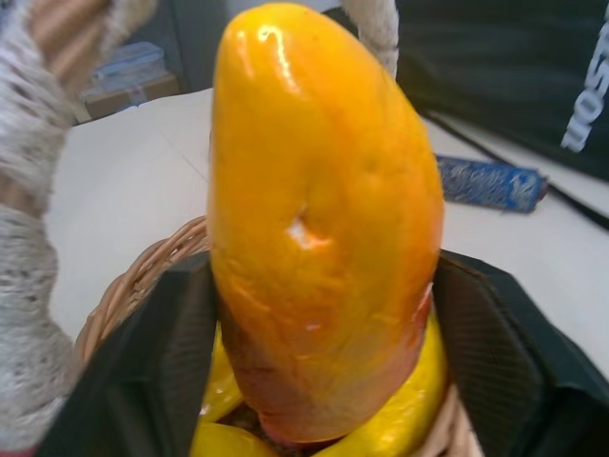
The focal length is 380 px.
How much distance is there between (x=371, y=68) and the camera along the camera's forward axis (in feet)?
0.222

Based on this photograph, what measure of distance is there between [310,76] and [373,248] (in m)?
0.031

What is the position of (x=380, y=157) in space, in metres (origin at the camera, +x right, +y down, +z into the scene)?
(0.014, -0.012, 0.064)

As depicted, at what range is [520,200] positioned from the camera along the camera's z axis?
356 millimetres

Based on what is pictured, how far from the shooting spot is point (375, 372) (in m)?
0.083

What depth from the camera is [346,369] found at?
0.079 metres

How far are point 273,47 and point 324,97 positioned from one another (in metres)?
0.012

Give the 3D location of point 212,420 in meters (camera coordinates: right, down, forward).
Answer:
(-0.040, 0.089, 0.173)

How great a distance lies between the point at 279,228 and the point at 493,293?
0.041 meters

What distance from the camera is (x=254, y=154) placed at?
0.064 m

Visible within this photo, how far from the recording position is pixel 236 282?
72 mm

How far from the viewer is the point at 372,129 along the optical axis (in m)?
0.064

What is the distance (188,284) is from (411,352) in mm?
54

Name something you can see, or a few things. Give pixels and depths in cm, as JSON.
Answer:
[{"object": "mango", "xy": [324, 219], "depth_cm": 6.5}]

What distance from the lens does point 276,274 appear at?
6.7cm
